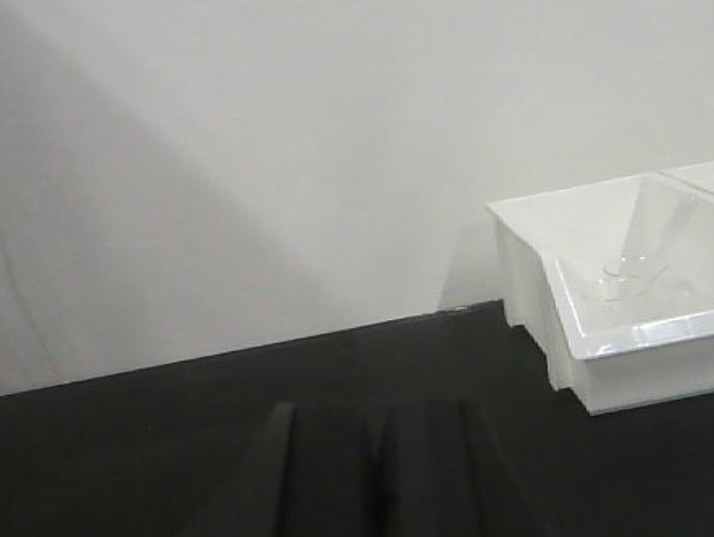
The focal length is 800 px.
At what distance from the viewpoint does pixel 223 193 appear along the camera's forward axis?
2.482ft

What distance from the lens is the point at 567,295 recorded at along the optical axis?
526mm

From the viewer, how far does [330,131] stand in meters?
0.75

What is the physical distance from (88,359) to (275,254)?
0.687ft

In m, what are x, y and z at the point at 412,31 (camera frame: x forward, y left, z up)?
(0.727, -0.051, 0.216)

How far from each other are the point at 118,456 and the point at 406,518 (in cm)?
57.5

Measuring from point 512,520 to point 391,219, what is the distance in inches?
27.13

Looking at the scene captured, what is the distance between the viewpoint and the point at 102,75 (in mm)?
725

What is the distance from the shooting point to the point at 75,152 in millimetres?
741

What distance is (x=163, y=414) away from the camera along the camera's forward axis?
676mm

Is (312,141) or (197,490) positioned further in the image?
(312,141)

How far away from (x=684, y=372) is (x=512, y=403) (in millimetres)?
119

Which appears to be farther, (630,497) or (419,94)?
(419,94)

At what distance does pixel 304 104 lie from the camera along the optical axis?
2.424ft

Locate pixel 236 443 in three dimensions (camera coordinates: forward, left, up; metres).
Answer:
(0.607, 0.089, -0.132)

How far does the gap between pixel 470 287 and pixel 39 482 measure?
0.42 m

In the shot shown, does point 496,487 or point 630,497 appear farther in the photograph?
point 630,497

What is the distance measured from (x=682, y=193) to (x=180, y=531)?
0.45m

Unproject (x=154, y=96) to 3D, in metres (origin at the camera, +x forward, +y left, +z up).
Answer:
(0.731, 0.183, 0.156)

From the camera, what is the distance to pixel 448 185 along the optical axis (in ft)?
2.51

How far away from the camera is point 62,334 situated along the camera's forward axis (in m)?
0.78

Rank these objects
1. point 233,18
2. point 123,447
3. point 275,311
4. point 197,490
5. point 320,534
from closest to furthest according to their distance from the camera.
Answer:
point 320,534 < point 197,490 < point 123,447 < point 233,18 < point 275,311

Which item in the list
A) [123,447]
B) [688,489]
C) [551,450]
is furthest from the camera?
[123,447]
